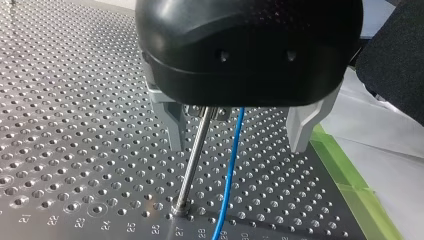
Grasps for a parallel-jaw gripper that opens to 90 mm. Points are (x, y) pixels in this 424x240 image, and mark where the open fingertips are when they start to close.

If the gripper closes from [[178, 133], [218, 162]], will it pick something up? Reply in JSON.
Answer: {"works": true}

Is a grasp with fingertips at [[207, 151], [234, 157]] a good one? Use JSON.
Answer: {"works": false, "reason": "misses"}

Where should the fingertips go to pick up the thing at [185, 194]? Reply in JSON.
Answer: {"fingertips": [[169, 131], [229, 152]]}

